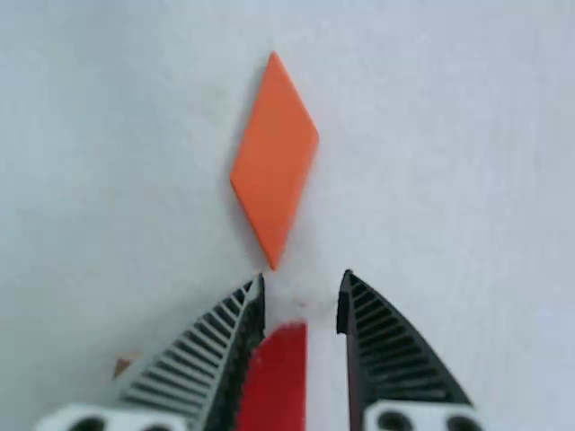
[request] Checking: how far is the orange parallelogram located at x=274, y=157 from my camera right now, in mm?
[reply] Approximately 150 millimeters
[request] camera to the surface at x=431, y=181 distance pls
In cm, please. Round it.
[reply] Approximately 15 centimeters
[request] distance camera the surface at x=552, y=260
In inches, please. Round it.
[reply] Approximately 6 inches
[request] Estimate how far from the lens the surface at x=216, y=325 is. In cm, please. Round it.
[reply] Approximately 11 centimeters
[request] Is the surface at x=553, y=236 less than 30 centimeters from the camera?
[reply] Yes
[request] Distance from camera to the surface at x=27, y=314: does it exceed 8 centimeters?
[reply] Yes
